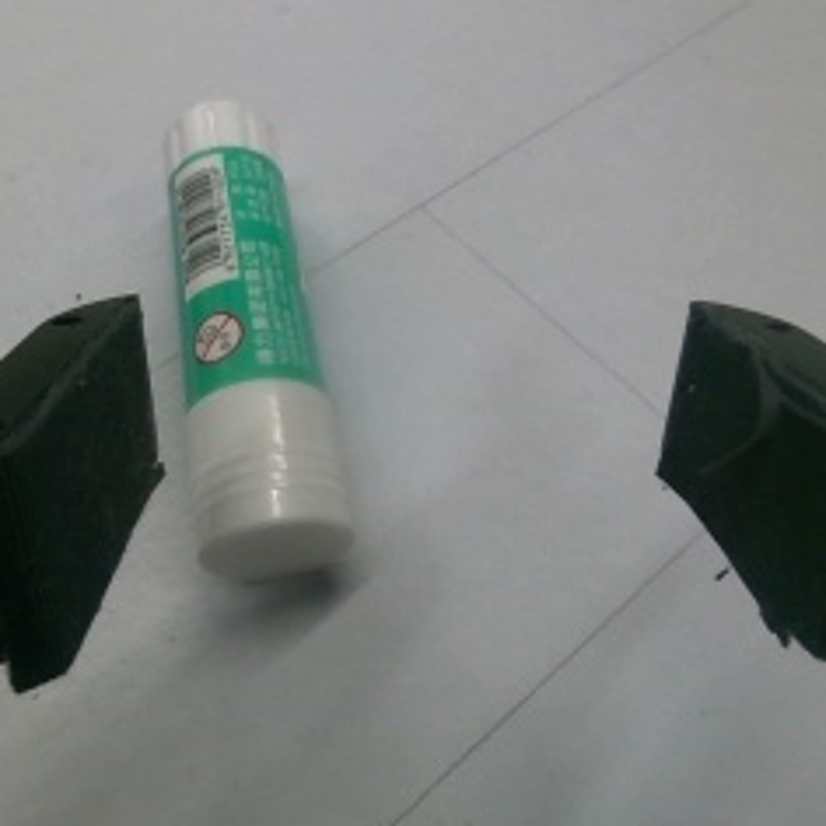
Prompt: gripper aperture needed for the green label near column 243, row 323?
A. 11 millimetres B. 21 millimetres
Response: B

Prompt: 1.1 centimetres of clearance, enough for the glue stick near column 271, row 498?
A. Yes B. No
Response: B

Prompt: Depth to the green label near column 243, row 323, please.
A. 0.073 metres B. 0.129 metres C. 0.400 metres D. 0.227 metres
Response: B

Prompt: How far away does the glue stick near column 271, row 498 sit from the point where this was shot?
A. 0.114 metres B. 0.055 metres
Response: A

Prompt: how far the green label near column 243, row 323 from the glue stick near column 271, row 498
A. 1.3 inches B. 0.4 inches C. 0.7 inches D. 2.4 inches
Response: A

